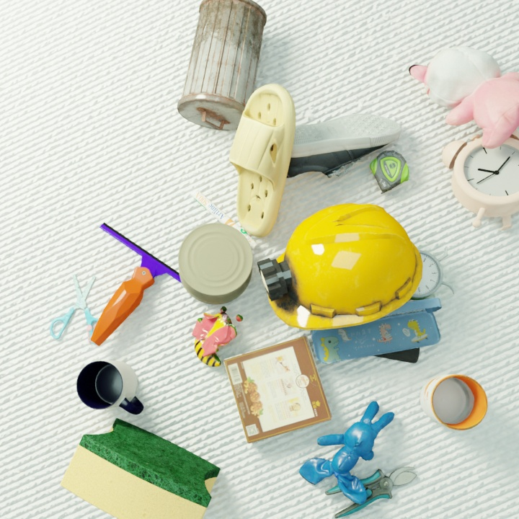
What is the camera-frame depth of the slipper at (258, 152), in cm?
108.0
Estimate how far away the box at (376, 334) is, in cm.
106.9
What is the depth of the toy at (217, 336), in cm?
112.0
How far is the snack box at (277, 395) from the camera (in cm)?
109.7
